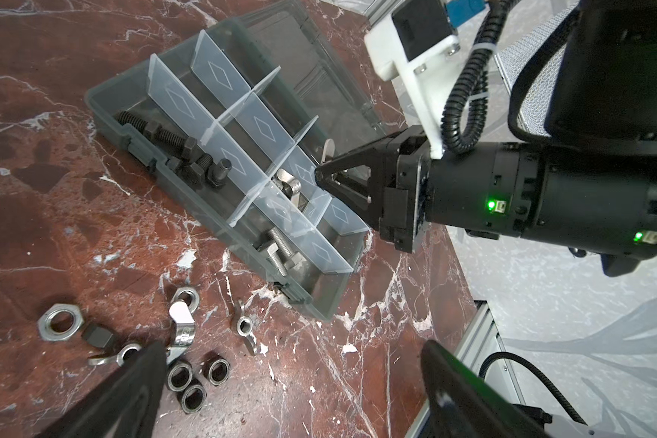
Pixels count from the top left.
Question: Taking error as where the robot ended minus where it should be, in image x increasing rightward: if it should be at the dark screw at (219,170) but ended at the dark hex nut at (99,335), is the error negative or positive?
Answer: Negative

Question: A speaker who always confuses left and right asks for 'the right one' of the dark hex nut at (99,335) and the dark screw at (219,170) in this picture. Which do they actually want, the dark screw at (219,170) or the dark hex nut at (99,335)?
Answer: The dark hex nut

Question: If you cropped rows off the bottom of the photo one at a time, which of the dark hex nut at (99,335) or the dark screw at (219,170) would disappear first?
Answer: The dark hex nut

